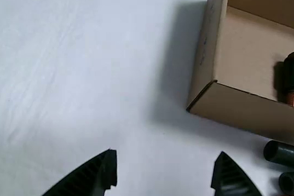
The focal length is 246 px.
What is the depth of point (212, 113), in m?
0.217
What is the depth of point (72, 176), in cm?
10.7
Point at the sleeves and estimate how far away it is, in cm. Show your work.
Position in the image: (283, 154)
Edges: (281, 165), (287, 144)
Size in pixels = √((287 − 281)² + (165 − 144)²) = 22 px
True size ≈ 1.8 cm
Depth = focal length × true size ÷ size in pixels = 246 × 1.8 ÷ 22 = 20.1 cm
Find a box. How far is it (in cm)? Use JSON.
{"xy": [238, 105], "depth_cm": 19.7}
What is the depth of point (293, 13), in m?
0.287
